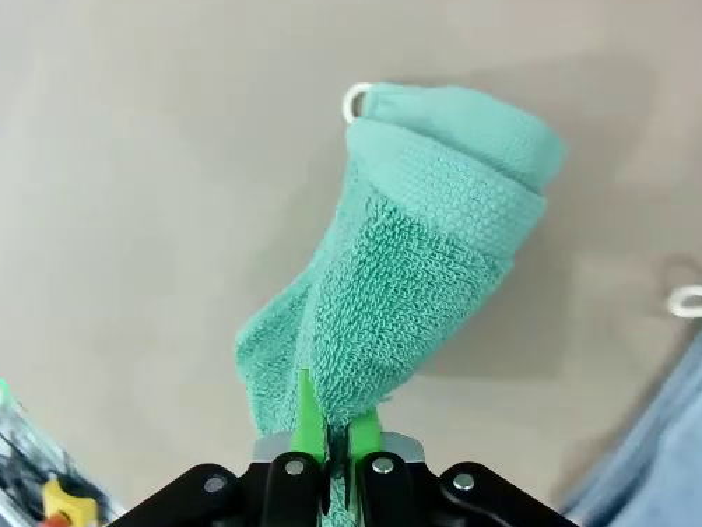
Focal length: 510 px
<question>How far is the point at x=76, y=84 from me, looking through this camera?
[A] 0.360 meters
[B] 0.195 meters</question>
<answer>A</answer>
<question>Distance of the point at x=74, y=277 from camera < 0.23 meters?
[A] No
[B] Yes</question>
<answer>A</answer>
<question>I need to know if the point at x=396, y=271 is closer than 0.1 meters to the camera.
[A] No
[B] Yes</question>
<answer>A</answer>
<question>between the point at x=681, y=331 and the point at x=151, y=78 which is further from camera
[A] the point at x=151, y=78
[B] the point at x=681, y=331</question>
<answer>A</answer>
<question>Of the two, the point at x=3, y=37 and the point at x=629, y=94, which is closest to the camera?
[A] the point at x=3, y=37
[B] the point at x=629, y=94</question>
<answer>B</answer>
<question>Quick check: how far is the point at x=74, y=277 from the point at x=629, y=94?
[A] 0.273 meters
[B] 0.422 meters</question>
<answer>B</answer>
